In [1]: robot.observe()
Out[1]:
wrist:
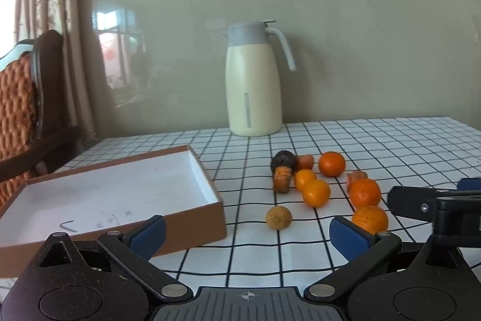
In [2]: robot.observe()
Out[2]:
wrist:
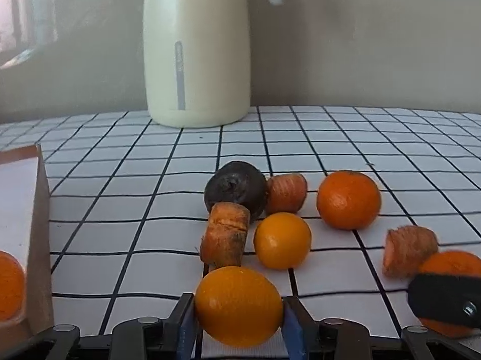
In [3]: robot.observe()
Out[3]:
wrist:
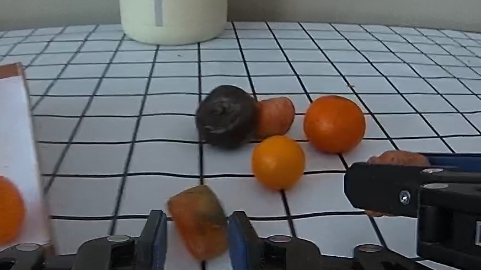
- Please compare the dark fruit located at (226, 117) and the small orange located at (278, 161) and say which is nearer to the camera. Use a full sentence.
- Between the dark fruit located at (226, 117) and the small orange located at (278, 161), the one closer to the camera is the small orange.
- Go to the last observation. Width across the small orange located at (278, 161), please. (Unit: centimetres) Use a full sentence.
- The true width of the small orange located at (278, 161) is 3.2 centimeters.
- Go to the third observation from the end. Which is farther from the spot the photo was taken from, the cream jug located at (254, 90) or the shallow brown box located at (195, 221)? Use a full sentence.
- Checking the cream jug located at (254, 90) against the shallow brown box located at (195, 221), the farther from the camera turns out to be the cream jug.
